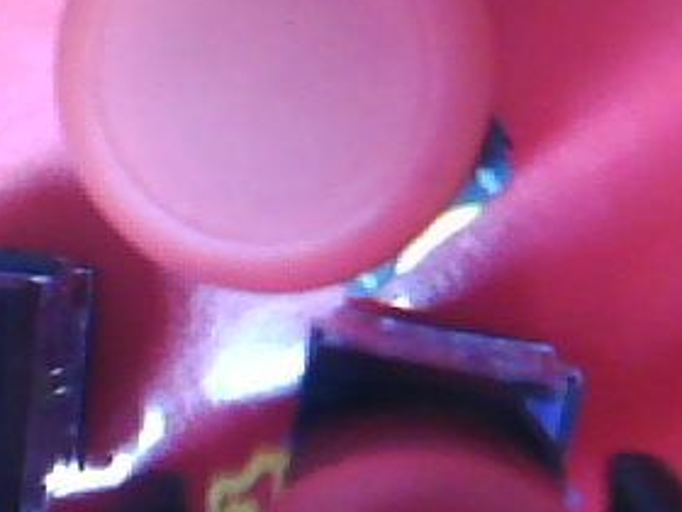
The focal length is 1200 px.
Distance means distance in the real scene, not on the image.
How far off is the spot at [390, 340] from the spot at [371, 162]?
5.5 cm.

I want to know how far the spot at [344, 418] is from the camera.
14.2 cm.

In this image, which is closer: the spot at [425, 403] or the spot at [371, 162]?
The spot at [371, 162].

